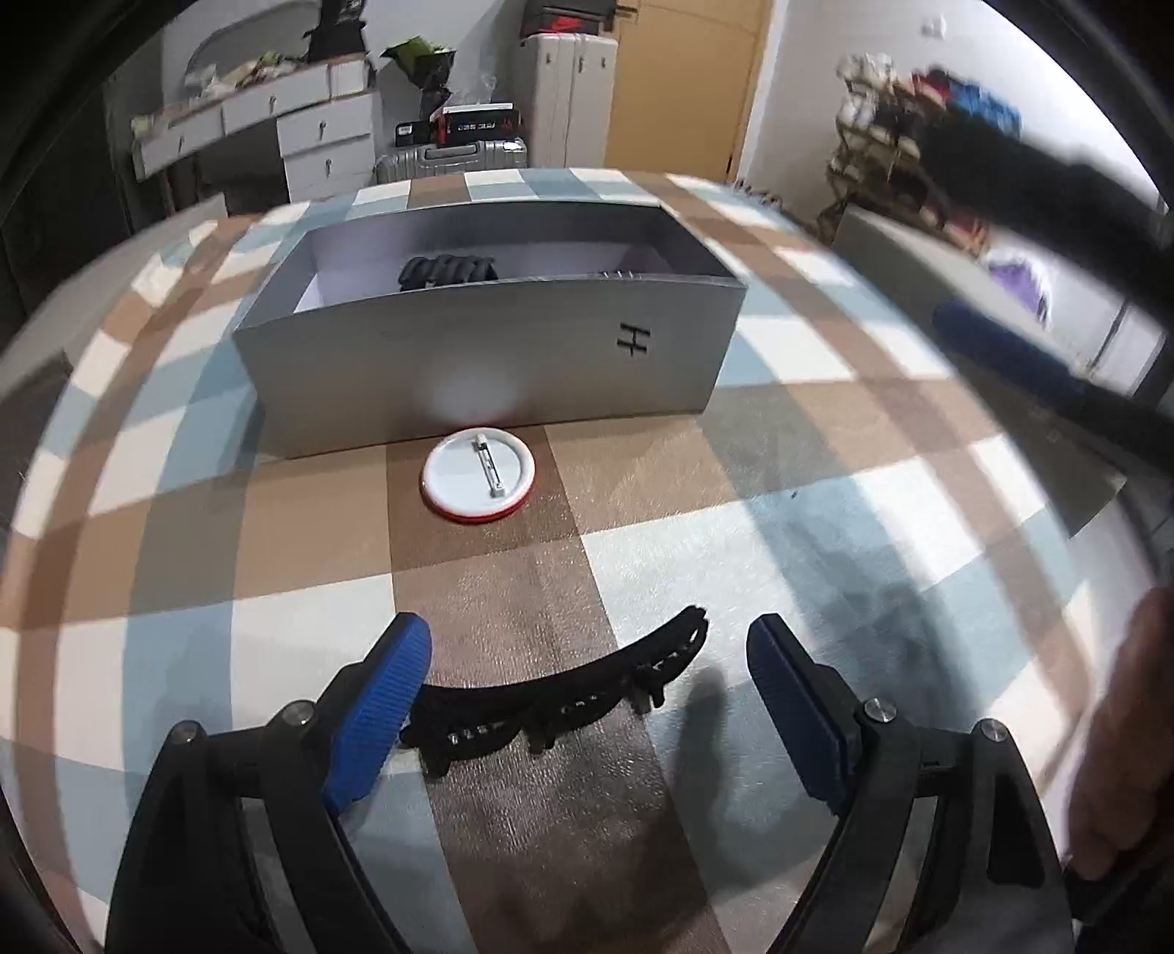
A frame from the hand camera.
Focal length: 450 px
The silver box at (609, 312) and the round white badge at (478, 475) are 7.2cm apart.
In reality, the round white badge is 4.1cm wide.
